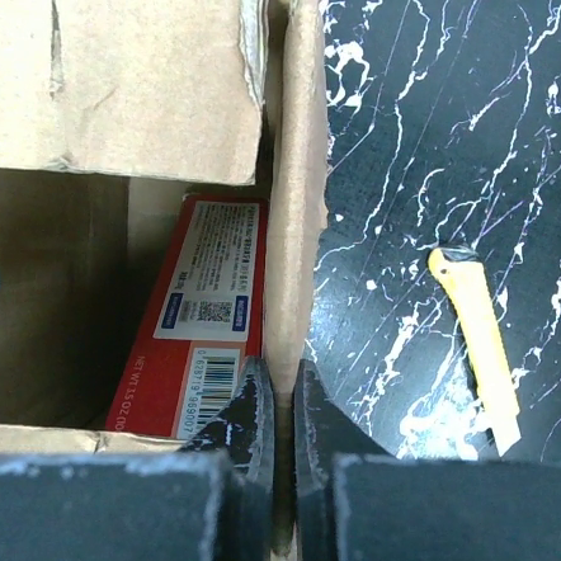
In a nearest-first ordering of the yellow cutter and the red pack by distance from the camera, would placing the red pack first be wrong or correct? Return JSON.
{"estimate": "correct"}

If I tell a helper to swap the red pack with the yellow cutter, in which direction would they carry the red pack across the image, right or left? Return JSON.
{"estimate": "right"}

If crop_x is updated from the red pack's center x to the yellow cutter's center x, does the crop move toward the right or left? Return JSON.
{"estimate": "right"}

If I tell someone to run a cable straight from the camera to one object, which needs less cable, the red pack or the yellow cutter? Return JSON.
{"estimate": "the red pack"}

